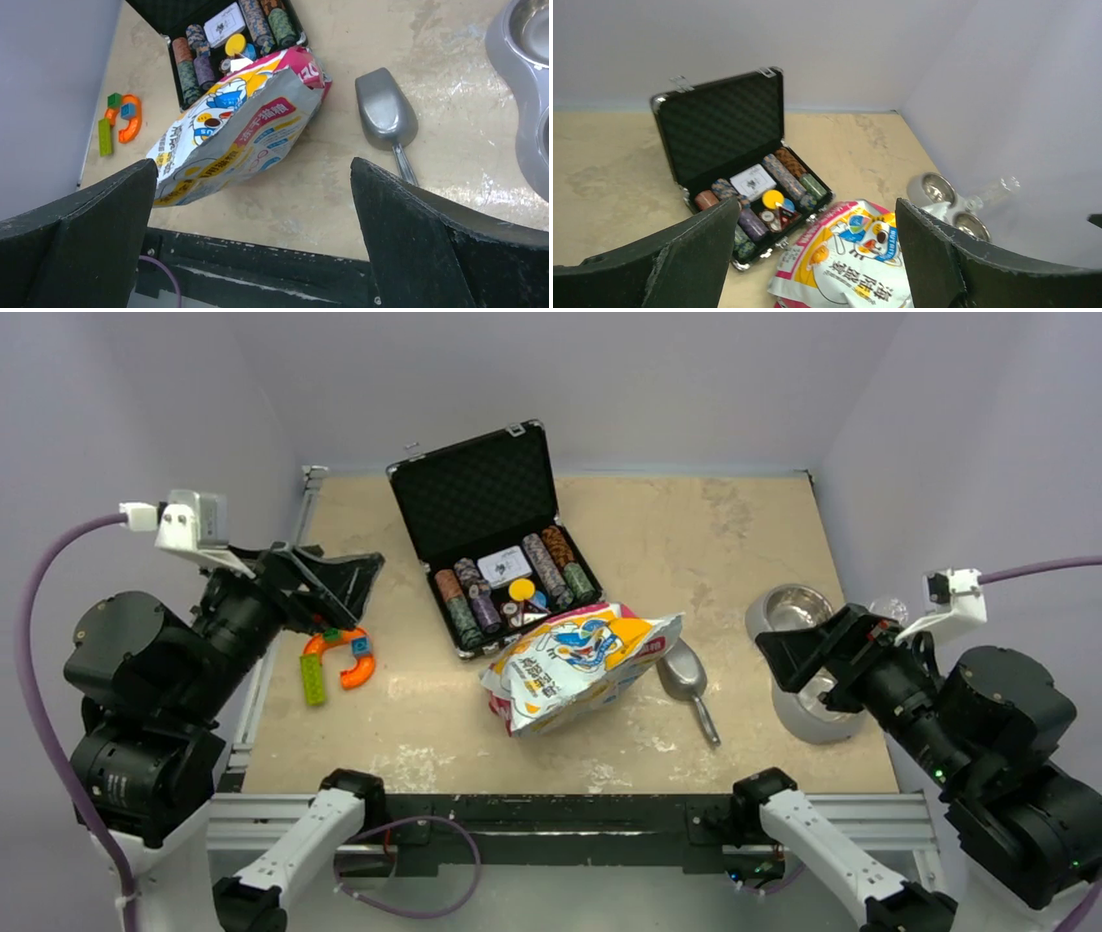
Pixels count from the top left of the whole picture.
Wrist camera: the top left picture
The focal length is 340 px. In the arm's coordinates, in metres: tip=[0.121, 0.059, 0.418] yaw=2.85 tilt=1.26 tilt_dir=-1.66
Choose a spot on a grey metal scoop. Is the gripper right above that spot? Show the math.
Grey metal scoop: pixel (384, 113)
Where the gripper would land: (406, 239)
Gap right in the image ~ 0.005 m (measured parallel to the ground, though from here the point appears left of the landing spot)
Gap up in the image ~ 0.176 m
Image right, in the arm's axes = (cos(yaw), sin(yaw)) = (cos(2.85), sin(2.85)) = (-0.958, 0.287)
Image up, in the arm's axes = (-sin(yaw), cos(yaw)) = (-0.287, -0.958)
Move = gap right * image right + gap up * image up = 0.005 * (-0.958, 0.287) + 0.176 * (-0.287, -0.958) = (-0.055, -0.167) m
Goal = tip + move = (0.121, 0.059) + (-0.055, -0.167) = (0.066, -0.108) m
Distance to move = sqrt((-0.055)**2 + (-0.167)**2) = 0.176 m
Lined up (within 0.02 m)? 0.176 >= 0.02, so no
